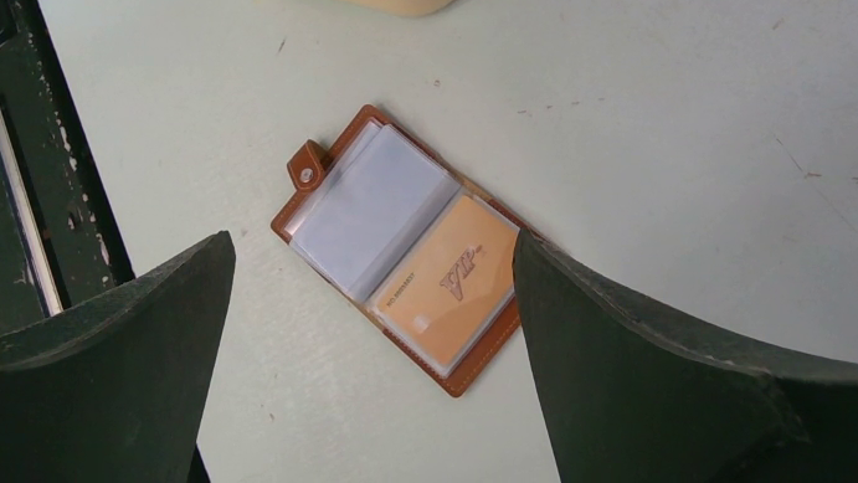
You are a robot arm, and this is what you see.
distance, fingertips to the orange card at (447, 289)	0.173 meters.
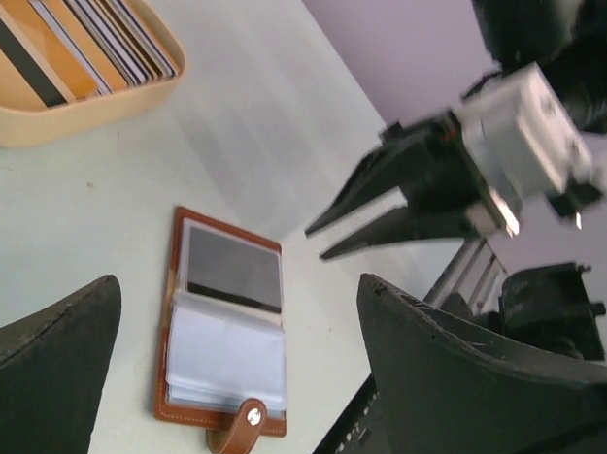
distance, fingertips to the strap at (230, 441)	0.150 meters.
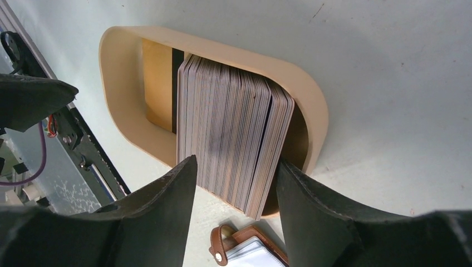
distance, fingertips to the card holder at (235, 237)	0.133 meters.
